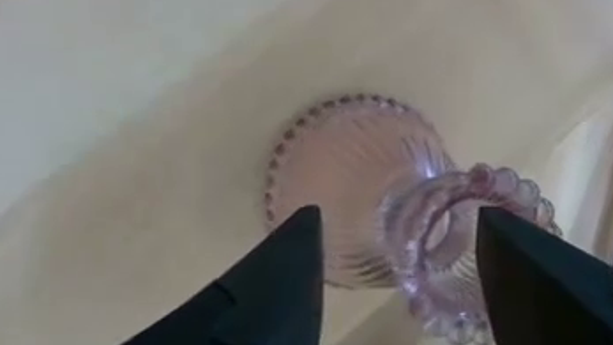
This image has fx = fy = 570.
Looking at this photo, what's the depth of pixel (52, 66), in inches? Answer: 7.3 in or so.
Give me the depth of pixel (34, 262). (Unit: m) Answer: Its depth is about 0.192 m.
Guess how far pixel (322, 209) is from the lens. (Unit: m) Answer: 0.191 m from the camera.
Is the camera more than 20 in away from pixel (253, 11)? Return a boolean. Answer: false
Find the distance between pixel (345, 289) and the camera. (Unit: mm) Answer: Depth: 211 mm.
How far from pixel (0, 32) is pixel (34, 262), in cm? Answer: Looks like 7.3 cm.
